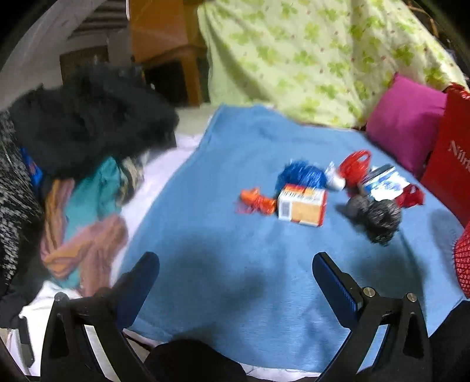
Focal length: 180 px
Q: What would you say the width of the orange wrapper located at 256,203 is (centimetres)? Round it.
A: I'd estimate 4 centimetres.
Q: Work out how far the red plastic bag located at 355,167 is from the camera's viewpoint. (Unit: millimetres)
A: Approximately 304 millimetres.
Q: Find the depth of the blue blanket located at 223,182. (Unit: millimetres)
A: I'd say 419 millimetres.
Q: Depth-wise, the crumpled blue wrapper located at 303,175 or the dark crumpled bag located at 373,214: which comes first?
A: It's the dark crumpled bag.
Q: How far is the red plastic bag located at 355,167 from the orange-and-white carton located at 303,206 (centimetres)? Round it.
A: I get 16 centimetres.
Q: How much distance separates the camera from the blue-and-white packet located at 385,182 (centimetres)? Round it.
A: Around 26 centimetres.
